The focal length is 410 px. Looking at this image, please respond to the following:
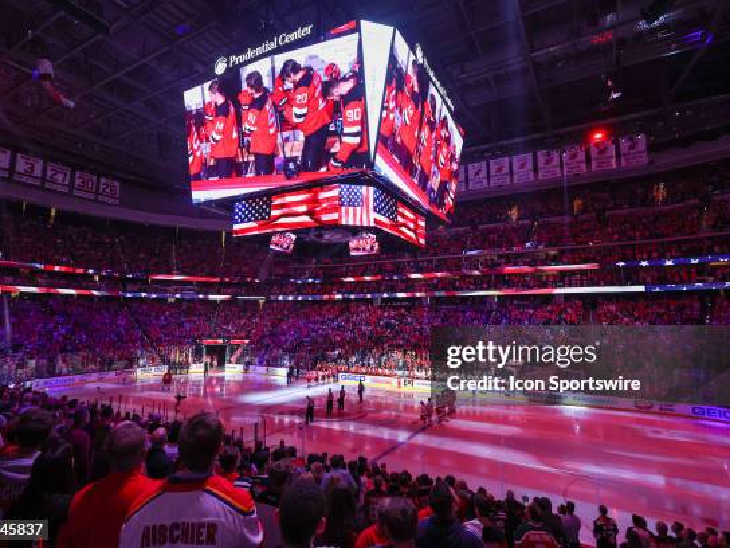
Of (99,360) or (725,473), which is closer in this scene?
(725,473)

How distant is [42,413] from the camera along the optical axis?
3074 millimetres

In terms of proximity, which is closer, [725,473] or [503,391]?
[725,473]

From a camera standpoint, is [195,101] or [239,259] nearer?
[195,101]

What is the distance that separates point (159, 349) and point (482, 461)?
29163 mm

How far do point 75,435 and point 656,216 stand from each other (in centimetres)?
3473

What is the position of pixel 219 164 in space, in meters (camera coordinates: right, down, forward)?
(-4.68, -3.51, 13.03)

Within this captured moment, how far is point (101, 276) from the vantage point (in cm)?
3813

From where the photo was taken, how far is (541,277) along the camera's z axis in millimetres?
31985

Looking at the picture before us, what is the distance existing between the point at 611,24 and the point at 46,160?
1452 inches

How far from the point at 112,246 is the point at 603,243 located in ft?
139

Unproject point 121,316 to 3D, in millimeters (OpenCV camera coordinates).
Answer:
(-21887, 3803, 36284)

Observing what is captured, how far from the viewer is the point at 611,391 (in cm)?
2172

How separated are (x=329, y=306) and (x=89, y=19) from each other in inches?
1219

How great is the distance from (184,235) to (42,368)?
79.3ft

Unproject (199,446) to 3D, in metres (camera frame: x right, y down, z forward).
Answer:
(-0.83, 0.87, 2.03)

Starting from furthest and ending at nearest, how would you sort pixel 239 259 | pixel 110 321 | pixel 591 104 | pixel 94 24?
1. pixel 239 259
2. pixel 110 321
3. pixel 591 104
4. pixel 94 24

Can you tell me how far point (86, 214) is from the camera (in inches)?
1453

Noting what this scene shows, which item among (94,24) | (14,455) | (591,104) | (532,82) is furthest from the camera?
(591,104)

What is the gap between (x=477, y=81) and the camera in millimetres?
21594

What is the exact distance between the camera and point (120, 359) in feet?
95.0

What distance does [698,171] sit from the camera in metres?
29.2

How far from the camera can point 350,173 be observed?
11.0 meters
